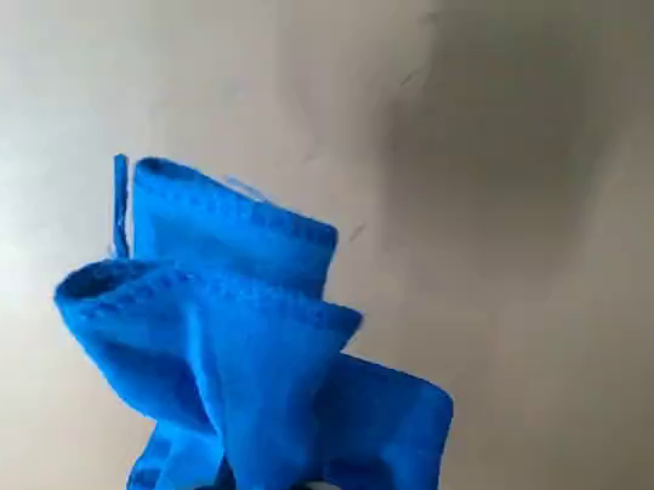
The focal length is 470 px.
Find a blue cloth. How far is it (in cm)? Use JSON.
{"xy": [211, 330], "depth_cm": 10.8}
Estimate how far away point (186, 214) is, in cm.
11.4
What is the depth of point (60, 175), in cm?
29.0
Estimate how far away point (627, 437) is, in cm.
39.7
